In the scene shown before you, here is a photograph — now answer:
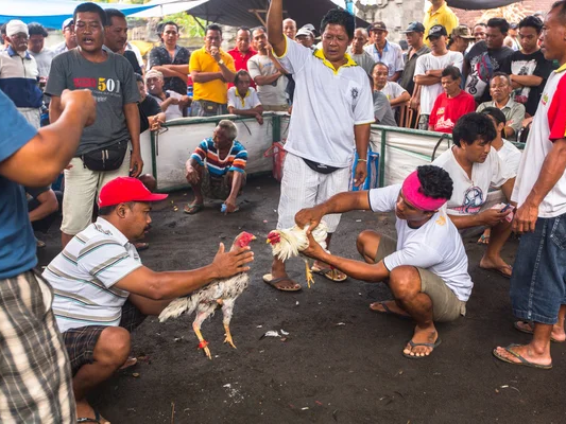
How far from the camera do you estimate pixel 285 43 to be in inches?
169

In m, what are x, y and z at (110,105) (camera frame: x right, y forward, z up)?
(-1.45, 4.66, 0.90)

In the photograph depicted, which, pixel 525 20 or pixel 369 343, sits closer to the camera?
pixel 369 343

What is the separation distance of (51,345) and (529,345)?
3168 millimetres

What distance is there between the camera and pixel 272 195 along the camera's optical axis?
806cm

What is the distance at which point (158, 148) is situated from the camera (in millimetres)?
7888

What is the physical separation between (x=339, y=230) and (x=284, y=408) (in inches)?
138

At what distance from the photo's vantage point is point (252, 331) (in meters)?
4.16

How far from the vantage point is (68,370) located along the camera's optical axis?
6.63ft

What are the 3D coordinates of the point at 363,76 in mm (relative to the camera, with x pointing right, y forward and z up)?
(678, 4639, 1137)

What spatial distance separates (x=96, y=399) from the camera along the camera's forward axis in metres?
3.32

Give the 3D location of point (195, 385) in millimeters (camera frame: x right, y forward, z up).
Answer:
(-548, 3478, -1092)

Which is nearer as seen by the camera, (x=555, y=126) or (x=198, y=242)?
(x=555, y=126)

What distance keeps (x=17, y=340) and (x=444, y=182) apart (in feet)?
8.68

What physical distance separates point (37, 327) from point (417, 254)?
102 inches

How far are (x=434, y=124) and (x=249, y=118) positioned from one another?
287cm

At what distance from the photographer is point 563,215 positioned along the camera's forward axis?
3501mm

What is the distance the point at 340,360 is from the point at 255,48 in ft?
25.0

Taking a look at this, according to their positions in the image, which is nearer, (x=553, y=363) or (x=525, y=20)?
(x=553, y=363)

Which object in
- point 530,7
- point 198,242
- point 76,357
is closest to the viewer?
point 76,357

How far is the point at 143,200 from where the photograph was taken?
3.03m

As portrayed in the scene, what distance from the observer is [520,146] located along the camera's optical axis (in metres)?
5.95

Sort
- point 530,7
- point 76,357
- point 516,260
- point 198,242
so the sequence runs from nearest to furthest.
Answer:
point 76,357, point 516,260, point 198,242, point 530,7
